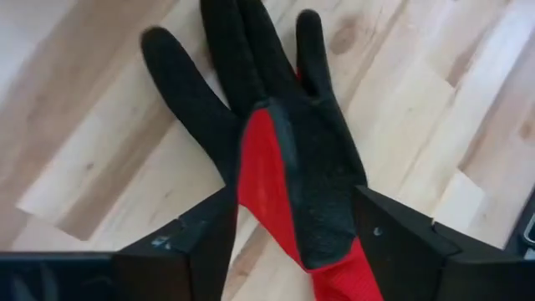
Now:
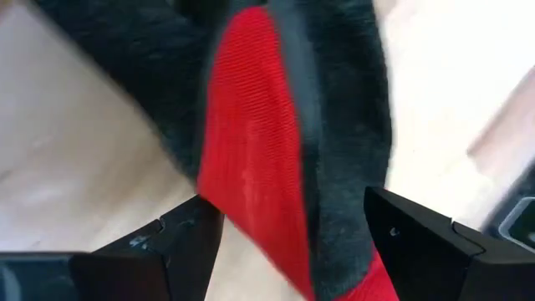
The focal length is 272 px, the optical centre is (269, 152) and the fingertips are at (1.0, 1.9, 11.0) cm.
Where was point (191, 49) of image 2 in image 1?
[235, 128]
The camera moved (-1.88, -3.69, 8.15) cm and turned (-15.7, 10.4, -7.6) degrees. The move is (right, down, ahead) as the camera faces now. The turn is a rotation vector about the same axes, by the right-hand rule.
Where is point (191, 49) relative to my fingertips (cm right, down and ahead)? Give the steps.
Match in image 1: (235, 128)
Lens distortion: small, but there's too little parallax to triangulate reliably
Depth ≈ 9.8 cm
Right of the camera = (x - centre x) * depth / focal length = (191 - 269) * 9.8 / 272 = -2.8 cm
Down from the camera = (y - centre y) * depth / focal length = (49 - 152) * 9.8 / 272 = -3.7 cm
Offset = (right, down, depth) - fingertips = (-2.8, -3.7, 9.8) - (1.0, 1.9, 11.0) = (-3.8, -5.6, -1.2) cm
Between the fingers? no
